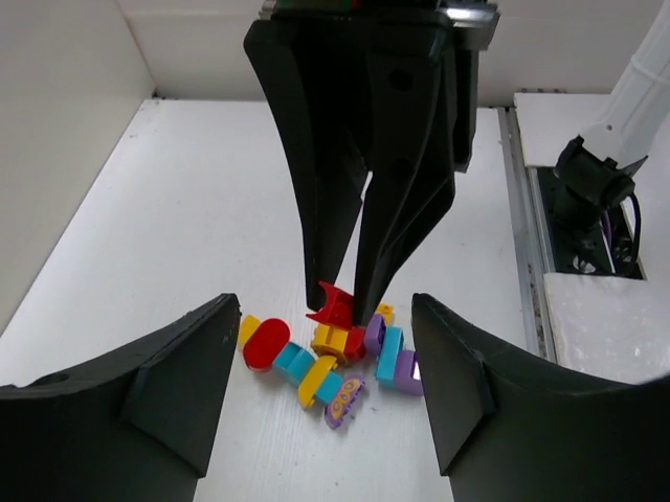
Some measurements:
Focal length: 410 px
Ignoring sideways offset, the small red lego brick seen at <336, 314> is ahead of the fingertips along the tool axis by 0.9 cm.
